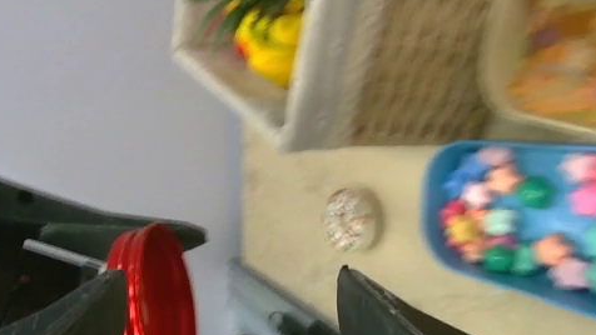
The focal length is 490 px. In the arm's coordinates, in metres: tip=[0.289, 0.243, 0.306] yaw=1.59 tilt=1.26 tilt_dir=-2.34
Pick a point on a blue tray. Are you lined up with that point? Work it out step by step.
Blue tray: at (537, 159)
Spot straight below the gripper: right of the picture
Error right in the picture ~ -0.095 m
Error up in the picture ~ 0.033 m
Picture right, in the arm's axes = (cos(yaw), sin(yaw)) = (cos(1.59), sin(1.59)) = (-0.019, 1.000)
Picture up, in the arm's axes = (-sin(yaw), cos(yaw)) = (-1.000, -0.019)
Move = error right * picture right + error up * picture up = -0.095 * (-0.019, 1.000) + 0.033 * (-1.000, -0.019) = (-0.031, -0.096) m
New position = tip + move = (0.289, 0.243) + (-0.031, -0.096) = (0.258, 0.147) m
Distance to move = sqrt((-0.031)**2 + (-0.096)**2) = 0.101 m
Lined up (within 0.02 m)? 0.101 >= 0.02, so no
